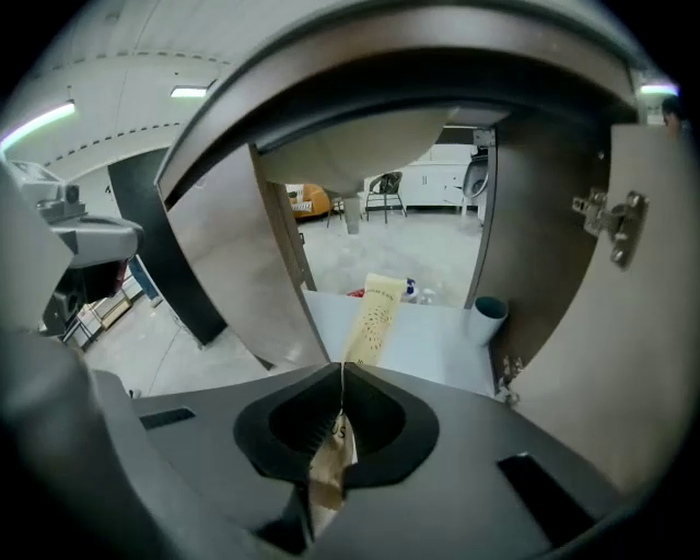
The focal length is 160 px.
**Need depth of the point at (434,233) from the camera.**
Looks like 166.7cm.

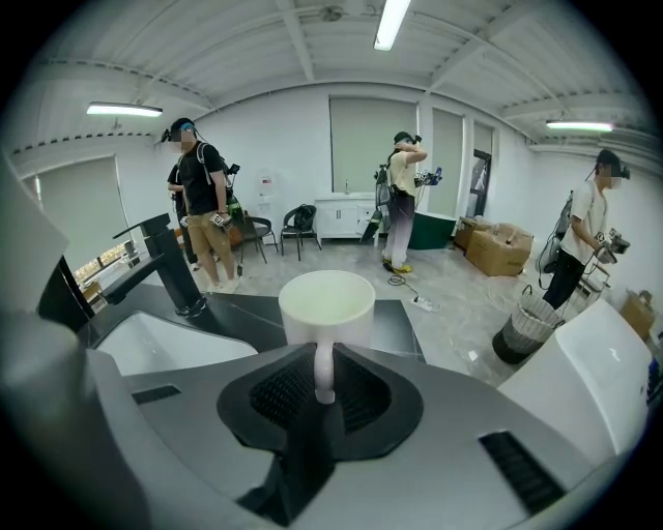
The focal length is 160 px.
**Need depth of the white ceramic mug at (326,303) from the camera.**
Looks like 12.0cm.

